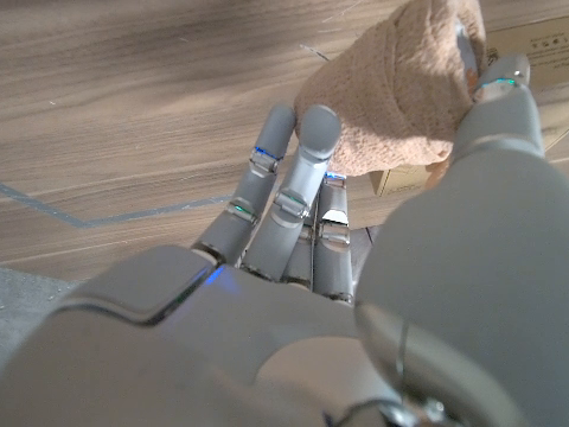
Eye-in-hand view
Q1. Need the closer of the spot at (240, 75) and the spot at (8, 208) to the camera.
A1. spot at (240, 75)

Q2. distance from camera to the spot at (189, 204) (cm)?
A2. 42.9

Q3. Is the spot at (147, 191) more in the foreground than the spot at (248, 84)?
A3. Nope.

